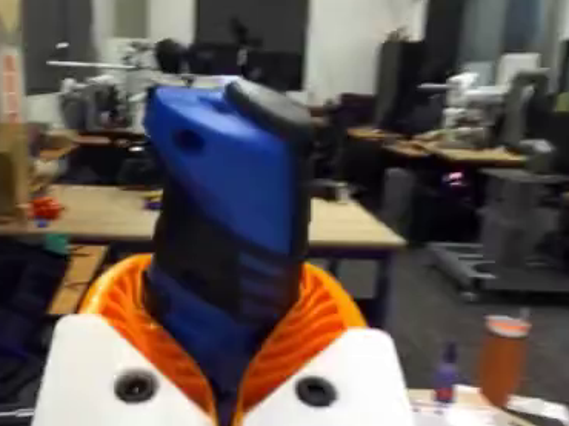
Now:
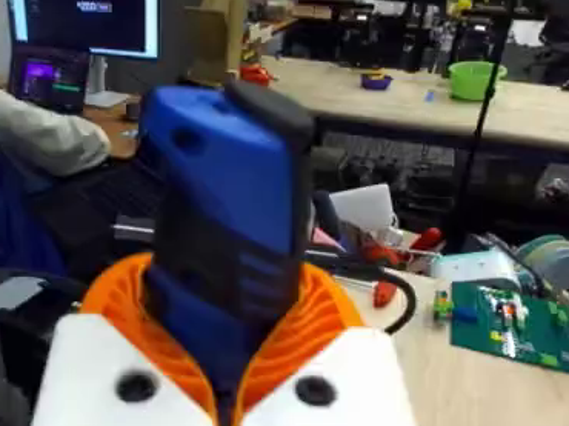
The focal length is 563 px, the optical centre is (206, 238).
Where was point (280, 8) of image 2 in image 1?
[60, 136]
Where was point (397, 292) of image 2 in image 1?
hidden
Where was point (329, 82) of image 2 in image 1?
[116, 206]
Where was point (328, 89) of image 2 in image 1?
[116, 213]
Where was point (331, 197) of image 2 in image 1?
hidden
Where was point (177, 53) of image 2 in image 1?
out of view
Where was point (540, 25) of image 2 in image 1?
hidden
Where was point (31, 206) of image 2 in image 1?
out of view
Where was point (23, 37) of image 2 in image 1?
out of view
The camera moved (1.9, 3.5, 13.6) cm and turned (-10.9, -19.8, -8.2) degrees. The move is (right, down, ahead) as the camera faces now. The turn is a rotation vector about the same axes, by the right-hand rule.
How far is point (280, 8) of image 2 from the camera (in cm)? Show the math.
In image 1: (60, 136)
Lens distortion: small
Without the rotation = (60, 136) rotated by (10.9, 19.8, 8.2) degrees = (280, 17)
Parallax in y = 17 − 8 = 9 px, too small to triangulate
Depth by eye ≈ 500.8 cm
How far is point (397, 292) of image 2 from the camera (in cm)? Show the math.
In image 1: hidden, so can't triangulate
Depth by eye ≈ 81.8 cm
